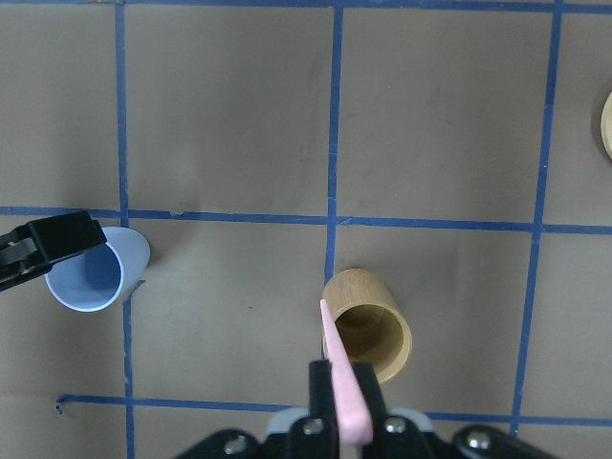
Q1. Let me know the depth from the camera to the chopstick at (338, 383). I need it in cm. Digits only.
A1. 14.0

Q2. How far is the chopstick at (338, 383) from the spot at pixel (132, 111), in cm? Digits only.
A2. 46.5

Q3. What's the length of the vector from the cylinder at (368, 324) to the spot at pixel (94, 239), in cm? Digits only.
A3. 29.6

